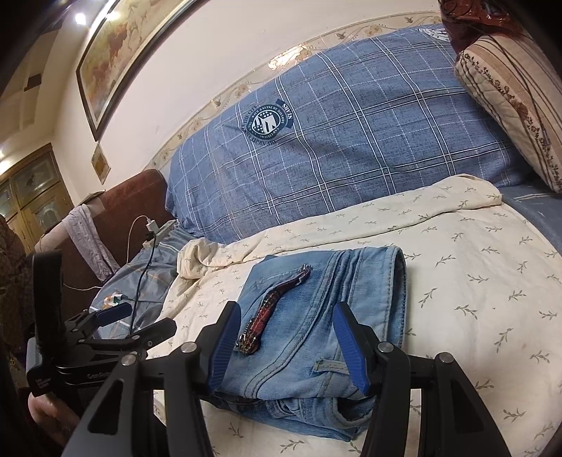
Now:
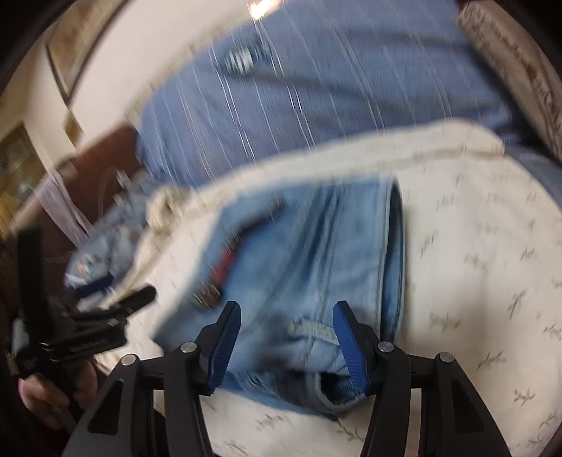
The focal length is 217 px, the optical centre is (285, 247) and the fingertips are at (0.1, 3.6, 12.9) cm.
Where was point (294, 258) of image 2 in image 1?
[316, 312]
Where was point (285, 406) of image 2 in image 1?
[307, 431]
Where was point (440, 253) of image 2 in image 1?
[437, 303]
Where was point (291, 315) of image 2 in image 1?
[315, 357]
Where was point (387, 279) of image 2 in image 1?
[391, 329]
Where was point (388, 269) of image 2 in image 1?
[392, 321]
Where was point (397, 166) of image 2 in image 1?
[405, 229]
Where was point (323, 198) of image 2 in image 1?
[341, 264]
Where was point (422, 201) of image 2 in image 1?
[423, 260]
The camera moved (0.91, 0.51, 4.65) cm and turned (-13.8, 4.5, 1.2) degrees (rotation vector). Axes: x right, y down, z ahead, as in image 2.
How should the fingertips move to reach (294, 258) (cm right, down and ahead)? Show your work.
Match in image 1: (316, 312)
Lens distortion: small
Without the rotation = (316, 312) rotated by (13.8, -4.5, -1.2) degrees = (299, 257)
Shift in x = 299 - 294 = 5 px, too small to triangulate
Estimated depth: about 16.4 cm
Right of the camera = (x - centre x) * depth / focal length = (294 - 285) * 16.4 / 217 = 0.7 cm
Down from the camera = (y - centre y) * depth / focal length = (258 - 247) * 16.4 / 217 = 0.8 cm
Offset = (right, down, depth) - fingertips = (0.7, 0.8, 16.4) - (0.1, 3.6, 12.9) = (0.6, -2.8, 3.5) cm
If I closed now, would that point be between the fingertips? no
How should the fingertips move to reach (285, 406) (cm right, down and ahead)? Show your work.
Match in image 1: (307, 431)
Lens distortion: too large to triangulate
Estimated depth: about 13.5 cm
Right of the camera: about 0.0 cm
Down from the camera: about 12.4 cm
Offset = (right, down, depth) - fingertips = (0.0, 12.4, 13.5) - (0.1, 3.6, 12.9) = (-0.1, 8.8, 0.6) cm
If I closed now, would that point be between the fingertips? no
